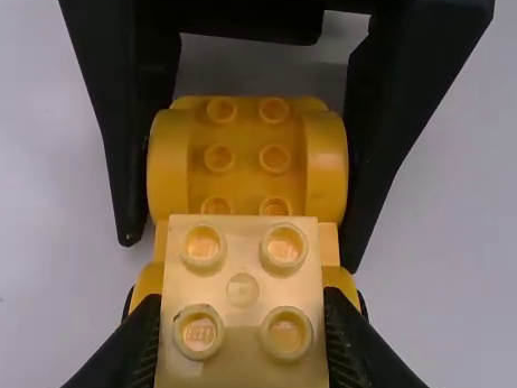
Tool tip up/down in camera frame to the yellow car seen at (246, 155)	up
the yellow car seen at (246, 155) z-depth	0.130 m
